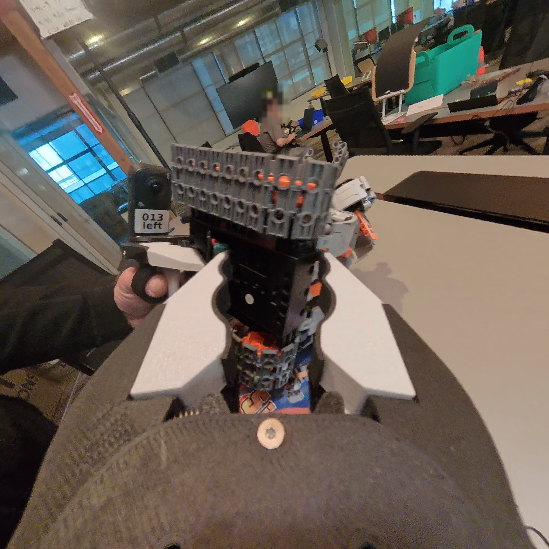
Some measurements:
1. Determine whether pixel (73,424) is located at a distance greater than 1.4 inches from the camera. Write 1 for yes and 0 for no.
1
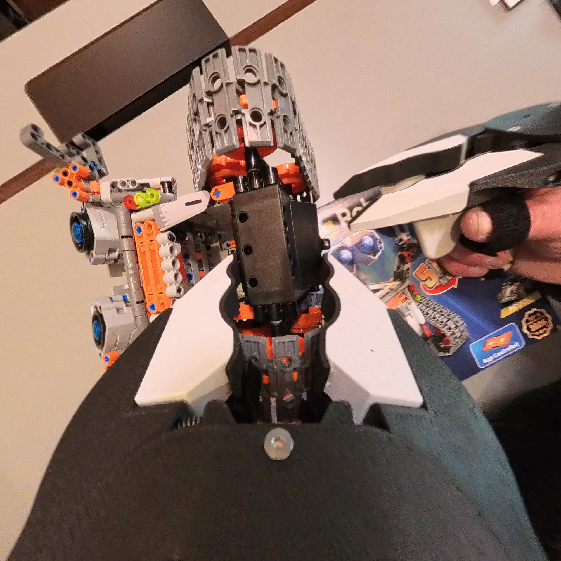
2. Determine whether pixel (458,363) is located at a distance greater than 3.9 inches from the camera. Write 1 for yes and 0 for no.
1
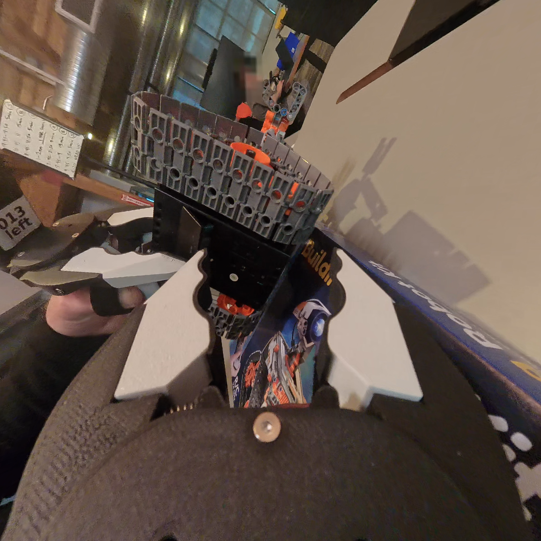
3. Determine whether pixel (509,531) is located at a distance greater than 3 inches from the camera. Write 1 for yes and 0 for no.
0
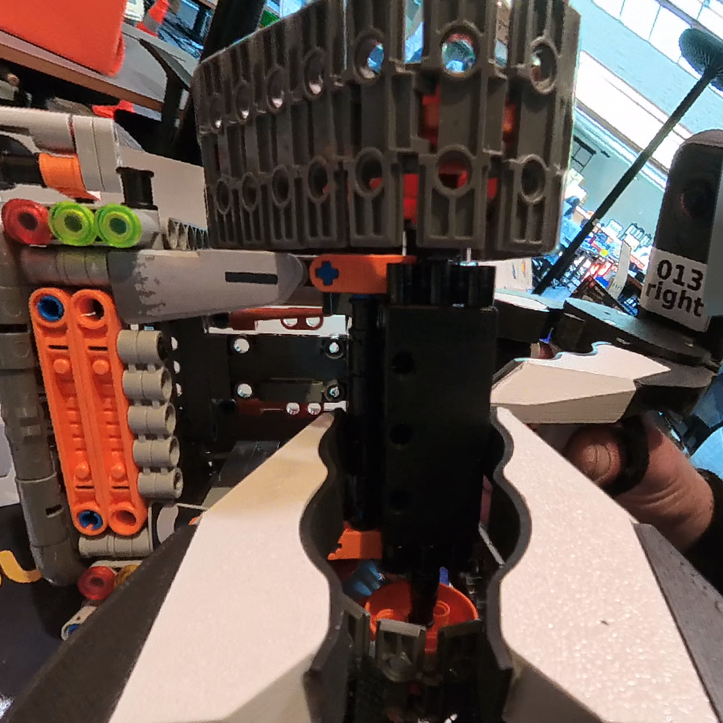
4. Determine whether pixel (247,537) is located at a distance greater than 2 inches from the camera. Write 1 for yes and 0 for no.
1
